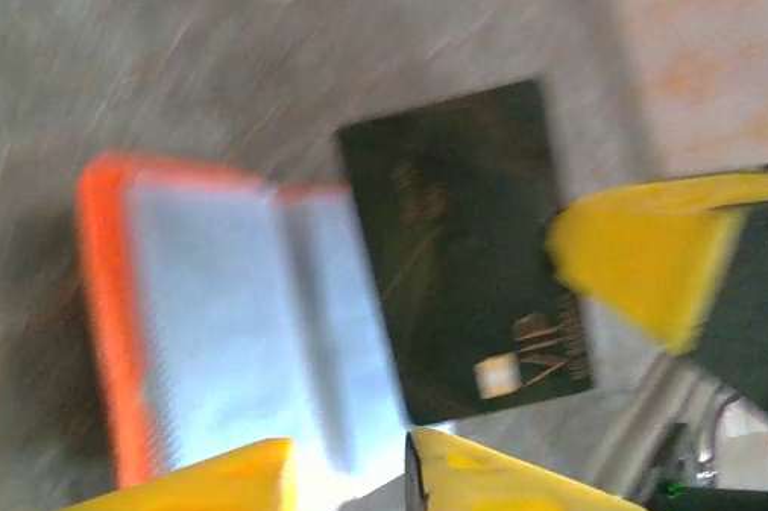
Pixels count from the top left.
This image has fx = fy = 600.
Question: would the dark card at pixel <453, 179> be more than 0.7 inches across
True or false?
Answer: True

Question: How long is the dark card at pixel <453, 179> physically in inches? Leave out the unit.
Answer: 3.3

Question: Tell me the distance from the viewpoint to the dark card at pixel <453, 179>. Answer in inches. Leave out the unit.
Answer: 6.0

